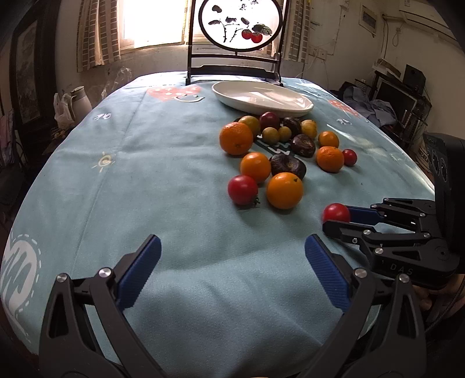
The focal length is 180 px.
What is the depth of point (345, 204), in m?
0.20
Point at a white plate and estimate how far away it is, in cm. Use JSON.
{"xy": [254, 97], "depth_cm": 43.7}
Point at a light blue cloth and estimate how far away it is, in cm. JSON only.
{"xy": [233, 299], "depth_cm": 10.8}
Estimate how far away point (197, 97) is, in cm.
41.4
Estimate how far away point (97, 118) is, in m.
0.29
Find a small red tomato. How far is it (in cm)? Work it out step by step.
Position in the image: (243, 188)
Endpoints: (227, 190), (257, 190)
Apparent size = 257 − 227 = 30 px
Physical size ≈ 2.9 cm
Distance from the camera = focal length × physical size ÷ apparent size = 180 × 2.9 ÷ 30 = 17.4 cm
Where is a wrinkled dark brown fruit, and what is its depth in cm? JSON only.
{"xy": [281, 163], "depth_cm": 20.8}
